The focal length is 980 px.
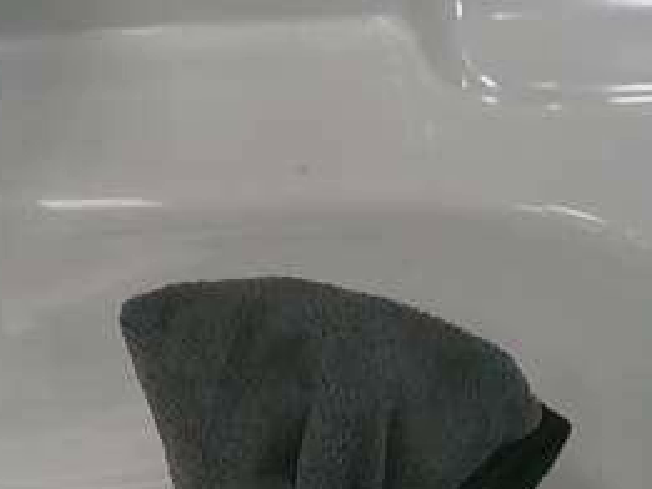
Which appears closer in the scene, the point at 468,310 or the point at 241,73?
the point at 468,310

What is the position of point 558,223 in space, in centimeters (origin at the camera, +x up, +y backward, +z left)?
(0.6, -30.3, -7.0)

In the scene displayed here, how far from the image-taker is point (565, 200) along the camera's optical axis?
0.31 meters

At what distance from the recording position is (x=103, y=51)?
37.2 centimetres

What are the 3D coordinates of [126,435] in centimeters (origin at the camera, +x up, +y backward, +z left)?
(-7.1, -35.8, 7.5)

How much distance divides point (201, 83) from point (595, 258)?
0.15m

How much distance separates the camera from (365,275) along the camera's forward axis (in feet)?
1.04

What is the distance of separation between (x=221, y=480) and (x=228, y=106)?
0.18 meters

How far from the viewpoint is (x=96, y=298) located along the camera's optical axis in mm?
331

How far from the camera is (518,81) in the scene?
1.120 ft

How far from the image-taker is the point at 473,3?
35.4 centimetres

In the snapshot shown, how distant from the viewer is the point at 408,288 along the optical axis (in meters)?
0.32

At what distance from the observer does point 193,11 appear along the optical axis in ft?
1.22

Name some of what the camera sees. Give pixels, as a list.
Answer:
- dark towel [321,410]

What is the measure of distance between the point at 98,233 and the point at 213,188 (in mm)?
41

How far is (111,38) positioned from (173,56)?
29 millimetres

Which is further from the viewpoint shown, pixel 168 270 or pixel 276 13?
pixel 276 13
